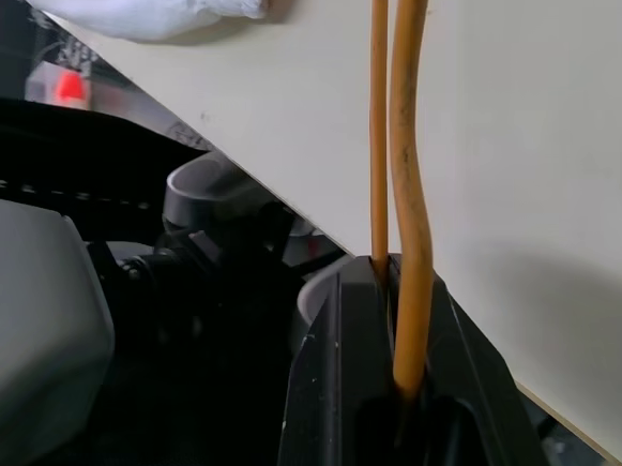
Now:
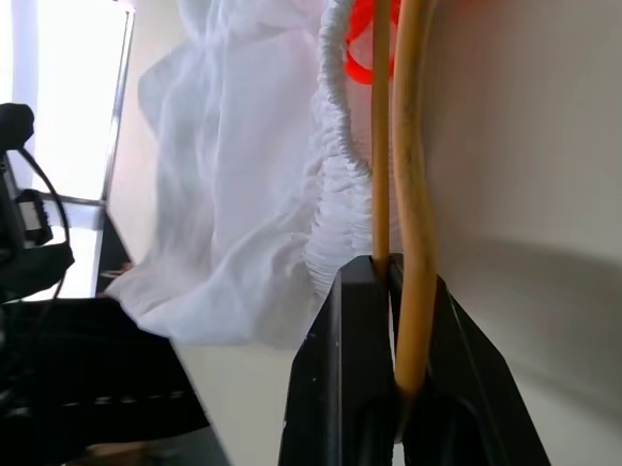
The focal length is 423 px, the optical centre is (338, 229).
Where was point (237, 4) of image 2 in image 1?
out of view
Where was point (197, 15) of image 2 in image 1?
out of view
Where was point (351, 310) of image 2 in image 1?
on the gripper
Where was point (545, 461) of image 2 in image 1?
on the gripper
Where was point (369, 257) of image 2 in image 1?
on the gripper
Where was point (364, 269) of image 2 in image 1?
on the gripper
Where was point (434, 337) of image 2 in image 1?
on the gripper
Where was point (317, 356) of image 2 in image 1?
on the gripper
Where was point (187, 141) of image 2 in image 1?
out of view
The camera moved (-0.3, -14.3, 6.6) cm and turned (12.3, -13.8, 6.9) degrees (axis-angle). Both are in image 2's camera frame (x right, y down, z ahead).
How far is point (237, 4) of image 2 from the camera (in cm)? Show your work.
In image 1: out of view, so can't triangulate
Depth ≈ 20.7 cm
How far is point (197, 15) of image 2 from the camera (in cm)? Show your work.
In image 1: out of view, so can't triangulate
Depth ≈ 26.7 cm
